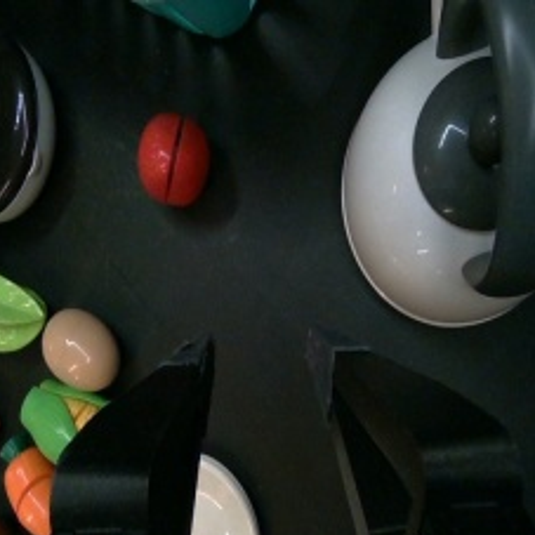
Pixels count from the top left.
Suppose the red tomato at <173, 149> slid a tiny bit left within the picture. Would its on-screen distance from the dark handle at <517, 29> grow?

yes

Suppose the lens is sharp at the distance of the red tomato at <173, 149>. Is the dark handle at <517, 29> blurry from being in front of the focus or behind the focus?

in front of the focus

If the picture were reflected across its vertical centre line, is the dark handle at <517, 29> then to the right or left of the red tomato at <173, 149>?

left

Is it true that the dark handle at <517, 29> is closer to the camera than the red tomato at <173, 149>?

yes

